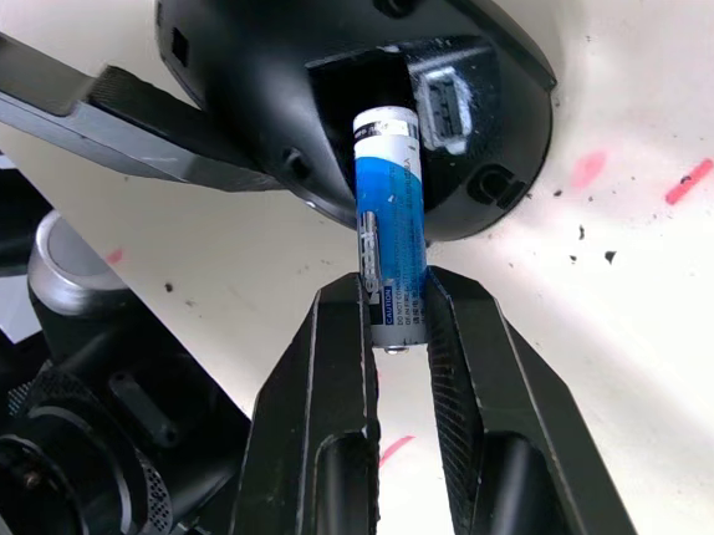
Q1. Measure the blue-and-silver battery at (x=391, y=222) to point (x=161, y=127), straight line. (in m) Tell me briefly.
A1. They're about 0.053 m apart.

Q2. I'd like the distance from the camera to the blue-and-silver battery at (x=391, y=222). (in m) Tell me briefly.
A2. The depth is 0.094 m.

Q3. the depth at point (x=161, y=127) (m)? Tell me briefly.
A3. I'd say 0.101 m.

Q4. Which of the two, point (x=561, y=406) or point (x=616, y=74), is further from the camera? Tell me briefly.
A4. I think point (x=616, y=74).

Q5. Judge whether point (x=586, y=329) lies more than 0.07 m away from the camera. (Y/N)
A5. Y

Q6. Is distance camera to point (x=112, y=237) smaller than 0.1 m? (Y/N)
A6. N

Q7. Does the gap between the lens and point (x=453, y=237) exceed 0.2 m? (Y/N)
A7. N

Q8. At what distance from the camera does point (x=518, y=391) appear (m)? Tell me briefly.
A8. Roughly 0.065 m from the viewpoint.

